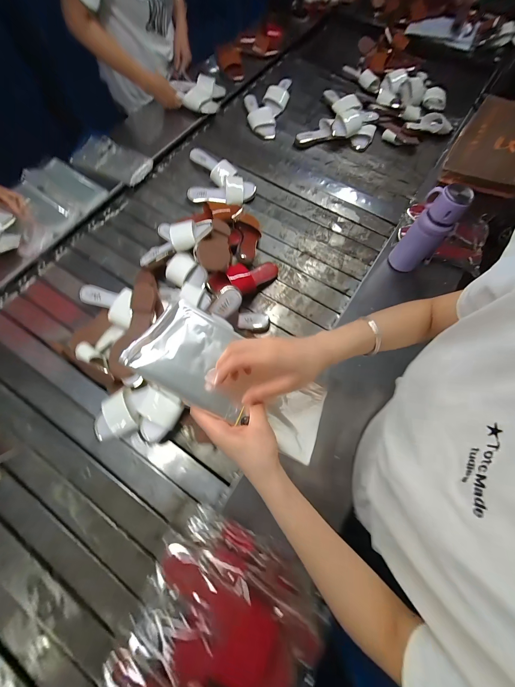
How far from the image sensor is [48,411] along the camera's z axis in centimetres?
63.5

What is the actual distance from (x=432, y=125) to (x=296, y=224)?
65.5cm

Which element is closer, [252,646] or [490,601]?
[490,601]

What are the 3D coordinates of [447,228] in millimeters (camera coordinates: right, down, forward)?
(437, -265, 582)

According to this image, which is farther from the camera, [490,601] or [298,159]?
[298,159]

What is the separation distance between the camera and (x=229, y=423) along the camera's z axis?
0.991 ft

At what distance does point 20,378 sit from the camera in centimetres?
66.1

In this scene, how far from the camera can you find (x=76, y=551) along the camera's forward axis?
0.539m

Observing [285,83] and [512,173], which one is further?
[285,83]

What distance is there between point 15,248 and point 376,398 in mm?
1070

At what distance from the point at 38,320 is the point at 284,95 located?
1190 millimetres

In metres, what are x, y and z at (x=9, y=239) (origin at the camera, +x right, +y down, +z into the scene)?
(-0.719, -0.301, 0.732)

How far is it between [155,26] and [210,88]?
0.233 metres

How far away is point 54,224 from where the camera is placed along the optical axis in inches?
29.84

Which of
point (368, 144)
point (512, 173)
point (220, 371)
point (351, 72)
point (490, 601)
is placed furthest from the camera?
point (351, 72)

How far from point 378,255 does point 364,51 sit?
92.8 centimetres

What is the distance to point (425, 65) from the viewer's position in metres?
1.024

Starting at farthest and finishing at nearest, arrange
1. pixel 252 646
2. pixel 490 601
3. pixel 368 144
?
1. pixel 368 144
2. pixel 252 646
3. pixel 490 601

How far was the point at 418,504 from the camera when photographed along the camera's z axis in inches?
10.11

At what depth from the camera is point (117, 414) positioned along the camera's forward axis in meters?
0.587

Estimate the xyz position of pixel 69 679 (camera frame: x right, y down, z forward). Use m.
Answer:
(-0.343, 0.614, 0.462)

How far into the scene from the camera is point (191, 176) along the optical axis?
90.7 cm

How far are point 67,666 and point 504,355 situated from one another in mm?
847
